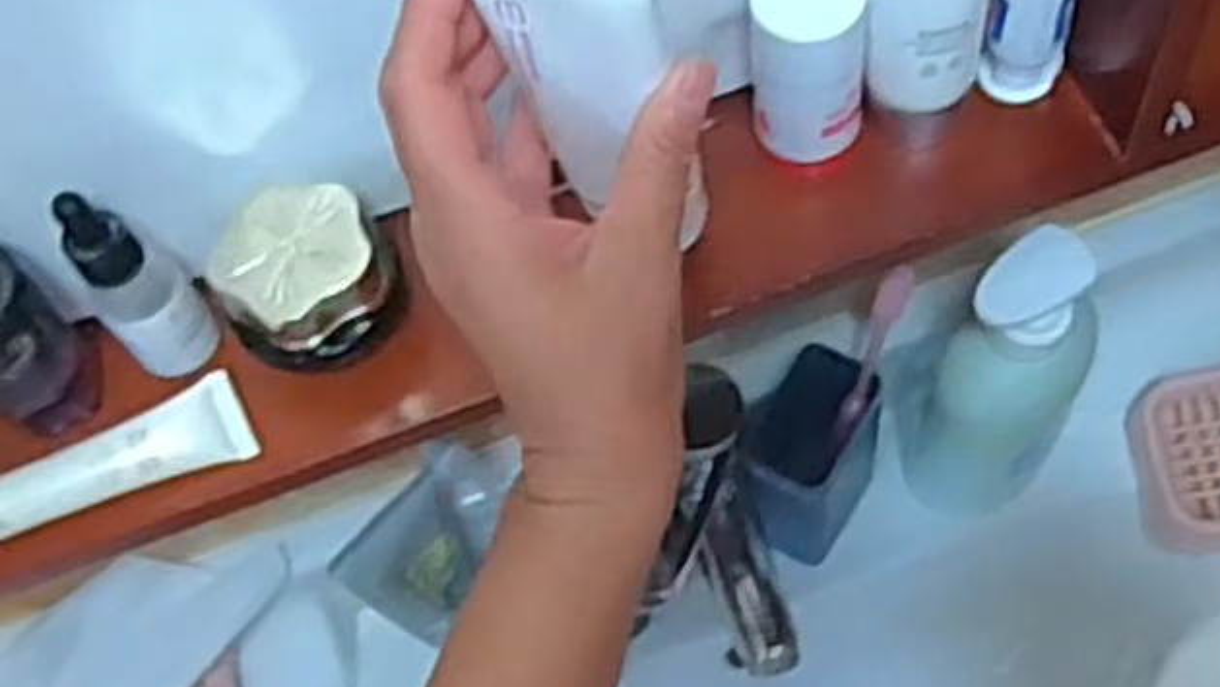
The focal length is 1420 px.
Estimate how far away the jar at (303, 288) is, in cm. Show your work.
Opposite edges: (202, 276), (402, 276)
True size ~ 6.6 cm
Size in the image = 402 - 202 = 200 px
Depth = focal length * true size / size in the image = 1420 * 6.6 / 200 = 46.9 cm
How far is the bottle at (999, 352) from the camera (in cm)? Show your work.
Opposite edges: (1060, 225), (931, 507)
True size ~ 14.6 cm
Size in the image = sqrt((1060 - 931)**2 + (507 - 225)**2) = 310 px
Depth = focal length * true size / size in the image = 1420 * 14.6 / 310 = 66.9 cm
